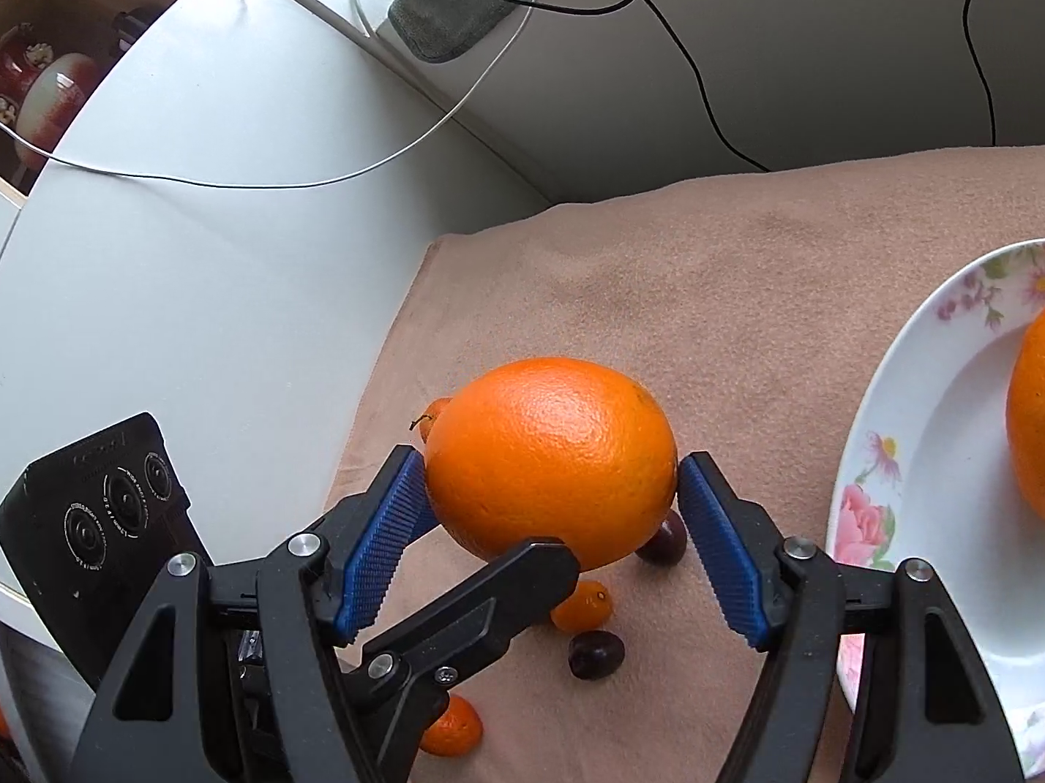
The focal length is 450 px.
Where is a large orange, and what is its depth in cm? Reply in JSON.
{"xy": [562, 447], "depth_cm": 9.7}
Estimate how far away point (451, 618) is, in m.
0.08
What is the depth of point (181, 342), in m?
0.27
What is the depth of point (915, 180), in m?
0.15
